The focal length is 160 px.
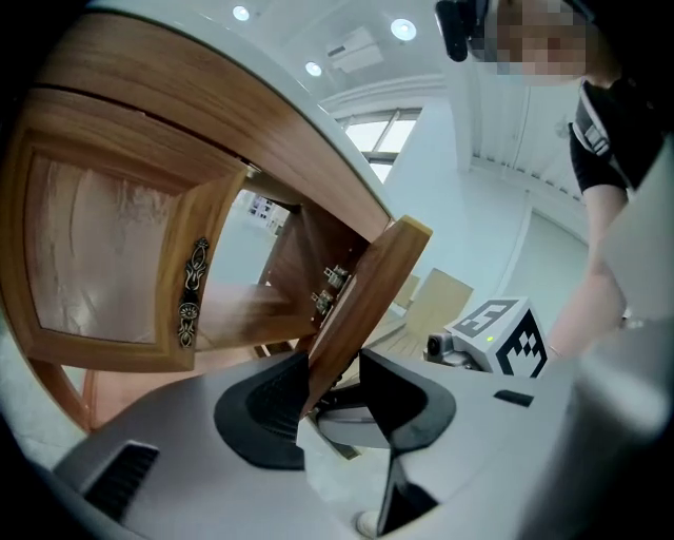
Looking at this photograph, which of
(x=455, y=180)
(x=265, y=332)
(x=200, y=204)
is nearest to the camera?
(x=200, y=204)

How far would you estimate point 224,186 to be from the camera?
114mm

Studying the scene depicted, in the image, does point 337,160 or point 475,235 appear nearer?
point 337,160

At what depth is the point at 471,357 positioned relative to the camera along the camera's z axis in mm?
98

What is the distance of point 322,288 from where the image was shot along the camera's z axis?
40.2cm

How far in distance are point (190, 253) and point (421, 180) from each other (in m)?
2.936

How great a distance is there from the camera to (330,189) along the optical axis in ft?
0.620

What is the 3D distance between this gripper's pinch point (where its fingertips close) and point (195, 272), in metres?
0.155

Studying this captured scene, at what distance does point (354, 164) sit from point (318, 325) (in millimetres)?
351

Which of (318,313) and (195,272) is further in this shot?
(318,313)

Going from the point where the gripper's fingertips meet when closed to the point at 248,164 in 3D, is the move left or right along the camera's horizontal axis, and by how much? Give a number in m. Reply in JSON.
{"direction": "left", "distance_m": 0.087}

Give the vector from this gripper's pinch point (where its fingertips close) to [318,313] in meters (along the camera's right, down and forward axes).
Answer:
(-0.052, 0.053, 0.284)

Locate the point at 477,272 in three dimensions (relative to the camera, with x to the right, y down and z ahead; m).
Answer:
(1.825, 0.010, 1.651)

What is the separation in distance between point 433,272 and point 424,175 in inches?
62.36

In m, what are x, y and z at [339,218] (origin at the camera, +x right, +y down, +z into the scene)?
(0.006, -0.078, 0.227)

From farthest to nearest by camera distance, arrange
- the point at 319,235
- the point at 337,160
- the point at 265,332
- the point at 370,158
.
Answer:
the point at 370,158, the point at 319,235, the point at 265,332, the point at 337,160

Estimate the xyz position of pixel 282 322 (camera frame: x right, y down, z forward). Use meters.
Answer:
(-0.130, 0.123, 0.369)

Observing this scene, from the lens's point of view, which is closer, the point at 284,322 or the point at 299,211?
the point at 284,322

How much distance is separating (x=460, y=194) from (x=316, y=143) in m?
2.662

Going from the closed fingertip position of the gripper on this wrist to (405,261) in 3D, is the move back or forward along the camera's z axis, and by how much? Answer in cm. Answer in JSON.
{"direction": "back", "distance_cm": 1.9}

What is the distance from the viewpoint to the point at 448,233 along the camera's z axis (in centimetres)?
190.8

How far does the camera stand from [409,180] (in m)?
2.300

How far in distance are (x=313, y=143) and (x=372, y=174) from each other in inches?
4.22

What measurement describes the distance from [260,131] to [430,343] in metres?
0.260

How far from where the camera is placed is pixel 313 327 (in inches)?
15.58

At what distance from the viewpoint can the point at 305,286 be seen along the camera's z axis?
440mm

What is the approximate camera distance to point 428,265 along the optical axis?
202.6 centimetres
